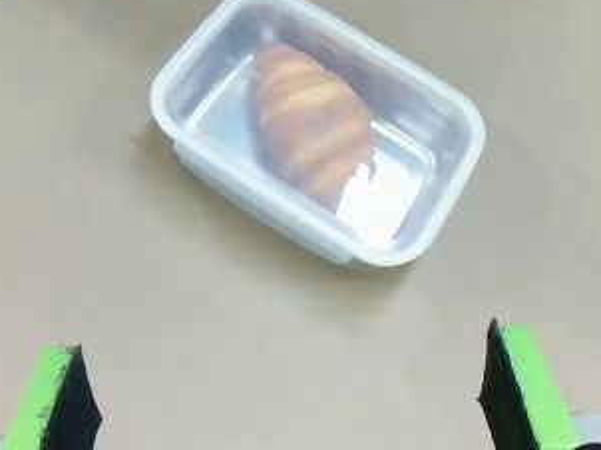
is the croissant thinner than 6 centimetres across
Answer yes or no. No
